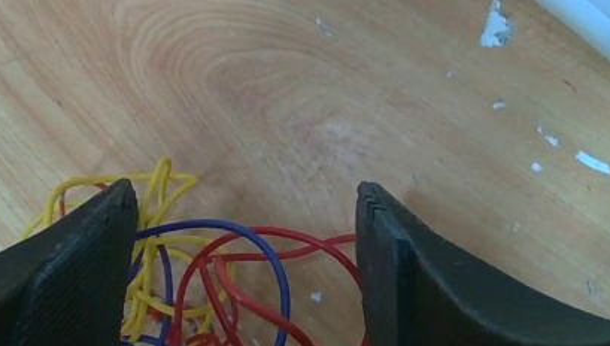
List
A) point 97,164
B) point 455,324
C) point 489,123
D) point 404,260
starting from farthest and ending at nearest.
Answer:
point 97,164
point 489,123
point 404,260
point 455,324

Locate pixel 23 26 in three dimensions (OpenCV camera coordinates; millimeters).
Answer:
(-95, -49, 207)

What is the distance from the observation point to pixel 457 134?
0.171 meters

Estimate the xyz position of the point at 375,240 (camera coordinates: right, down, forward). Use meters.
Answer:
(0.013, 0.012, 0.123)

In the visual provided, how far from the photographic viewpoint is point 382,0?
177 millimetres

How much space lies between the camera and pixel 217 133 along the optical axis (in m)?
0.188

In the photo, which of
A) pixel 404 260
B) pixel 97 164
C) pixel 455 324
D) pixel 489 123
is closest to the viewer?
pixel 455 324

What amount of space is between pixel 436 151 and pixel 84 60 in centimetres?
11.4

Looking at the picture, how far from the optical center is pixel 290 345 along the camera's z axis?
0.586 ft

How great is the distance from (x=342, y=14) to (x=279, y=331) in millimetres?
89

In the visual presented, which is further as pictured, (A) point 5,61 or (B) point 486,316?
(A) point 5,61

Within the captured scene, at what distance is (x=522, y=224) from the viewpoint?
0.166m

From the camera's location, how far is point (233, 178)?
186 mm

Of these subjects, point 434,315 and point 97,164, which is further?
point 97,164

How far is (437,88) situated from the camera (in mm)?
173

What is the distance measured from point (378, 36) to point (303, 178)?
1.76 inches

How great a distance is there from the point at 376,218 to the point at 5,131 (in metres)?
0.143

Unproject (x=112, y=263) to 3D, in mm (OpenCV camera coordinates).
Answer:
(-38, 18, 126)

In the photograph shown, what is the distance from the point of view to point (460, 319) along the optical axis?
7.4cm

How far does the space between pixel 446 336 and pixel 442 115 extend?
0.337 feet

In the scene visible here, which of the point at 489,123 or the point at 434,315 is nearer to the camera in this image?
the point at 434,315

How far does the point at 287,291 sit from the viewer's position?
0.583ft

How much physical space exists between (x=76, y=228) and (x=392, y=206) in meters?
0.060
